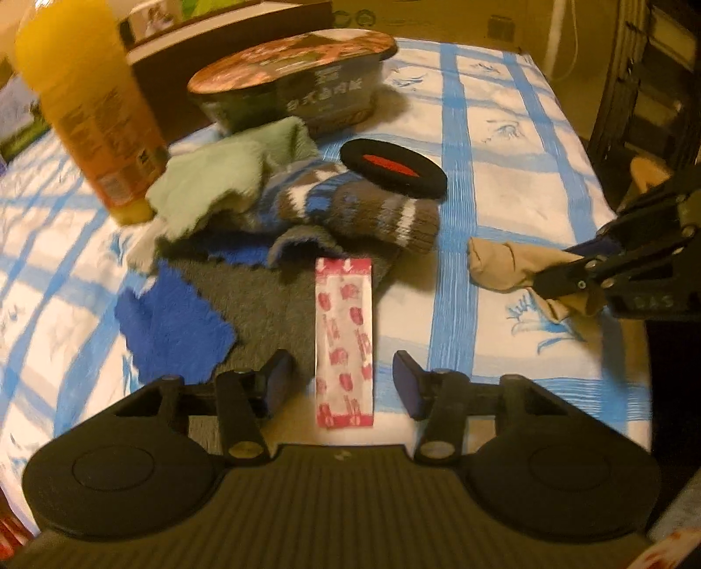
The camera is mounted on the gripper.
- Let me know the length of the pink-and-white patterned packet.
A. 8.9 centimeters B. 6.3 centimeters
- A
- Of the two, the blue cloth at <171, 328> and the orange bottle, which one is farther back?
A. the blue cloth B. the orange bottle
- B
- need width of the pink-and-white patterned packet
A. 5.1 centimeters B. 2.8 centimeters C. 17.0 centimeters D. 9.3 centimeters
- B
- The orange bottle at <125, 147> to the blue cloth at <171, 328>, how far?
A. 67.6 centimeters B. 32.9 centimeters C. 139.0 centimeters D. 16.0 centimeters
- D
